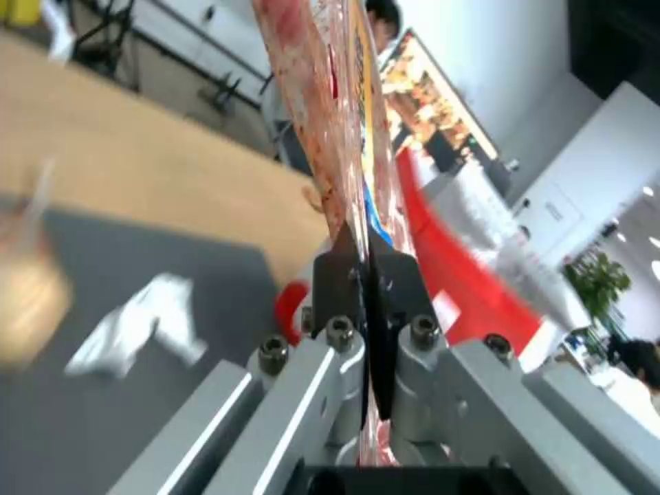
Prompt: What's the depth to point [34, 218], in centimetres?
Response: 35.6 cm

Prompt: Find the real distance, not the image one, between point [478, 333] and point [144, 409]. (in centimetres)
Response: 31.7 cm

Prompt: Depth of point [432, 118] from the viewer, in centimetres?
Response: 153.7 cm

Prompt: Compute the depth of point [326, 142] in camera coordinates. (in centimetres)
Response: 13.5 cm

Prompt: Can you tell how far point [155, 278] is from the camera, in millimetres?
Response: 410 mm

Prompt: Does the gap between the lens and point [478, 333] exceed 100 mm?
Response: yep

